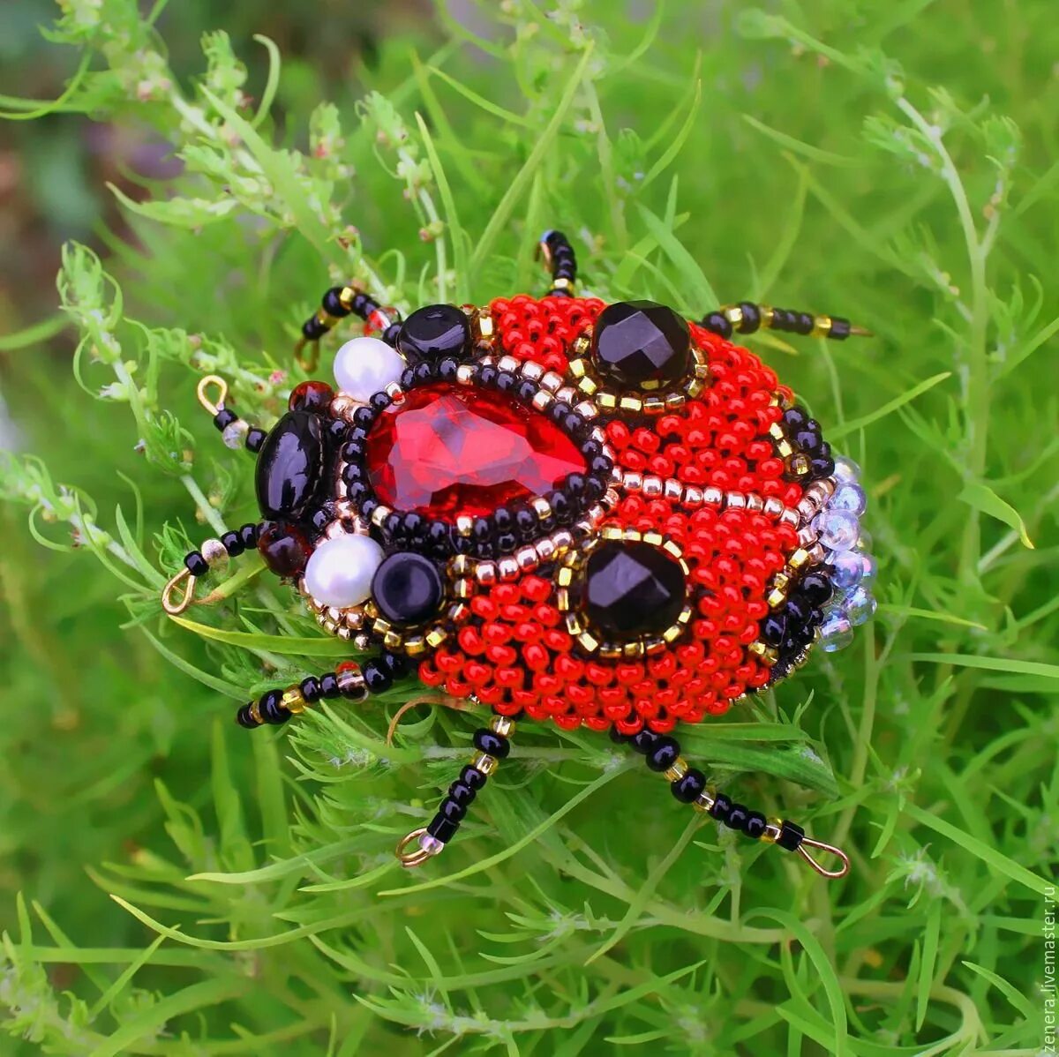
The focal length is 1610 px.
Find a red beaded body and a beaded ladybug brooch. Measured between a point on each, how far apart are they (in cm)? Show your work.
Red beaded body: pixel (705, 537), depth ≈ 13.1 cm
Beaded ladybug brooch: pixel (554, 522), depth ≈ 13.2 cm
Gap in the image plane ≈ 1.2 cm
Depth gap = 13.2 - 13.1 = 0.1 cm
Distance = sqrt(gap in the image plane^2 + depth gap^2) = sqrt(1.2^2 + 0.1^2) = 1.2 cm
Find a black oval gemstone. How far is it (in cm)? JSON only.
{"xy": [290, 466], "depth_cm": 13.1}
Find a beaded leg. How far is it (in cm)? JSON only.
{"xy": [725, 806], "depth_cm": 13.2}
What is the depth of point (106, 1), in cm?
13.9
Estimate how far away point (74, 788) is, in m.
0.168
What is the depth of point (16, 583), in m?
0.155
